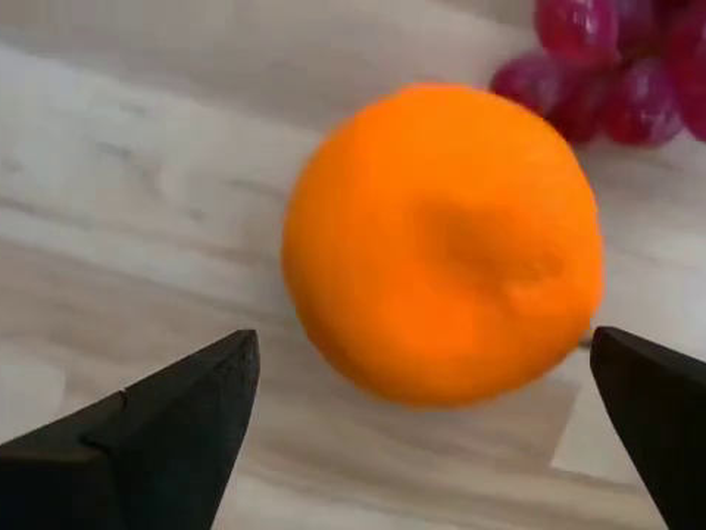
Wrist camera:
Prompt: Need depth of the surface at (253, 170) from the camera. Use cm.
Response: 14.9 centimetres

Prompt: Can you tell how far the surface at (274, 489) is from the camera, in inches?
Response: 6.8 inches

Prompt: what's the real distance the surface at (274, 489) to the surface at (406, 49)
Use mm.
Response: 155 millimetres

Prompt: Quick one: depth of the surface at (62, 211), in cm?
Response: 15.4 centimetres

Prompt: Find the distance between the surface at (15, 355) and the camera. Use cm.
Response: 16.5 centimetres

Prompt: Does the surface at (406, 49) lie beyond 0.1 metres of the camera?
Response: yes

